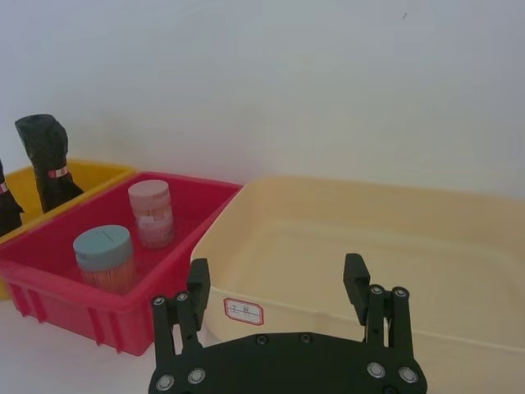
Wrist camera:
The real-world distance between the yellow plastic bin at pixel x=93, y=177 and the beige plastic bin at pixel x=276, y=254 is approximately 32.8 centimetres.
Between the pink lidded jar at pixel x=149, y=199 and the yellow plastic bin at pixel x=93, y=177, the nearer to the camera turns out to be the pink lidded jar.
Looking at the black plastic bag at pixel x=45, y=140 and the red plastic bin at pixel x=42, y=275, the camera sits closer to the red plastic bin.
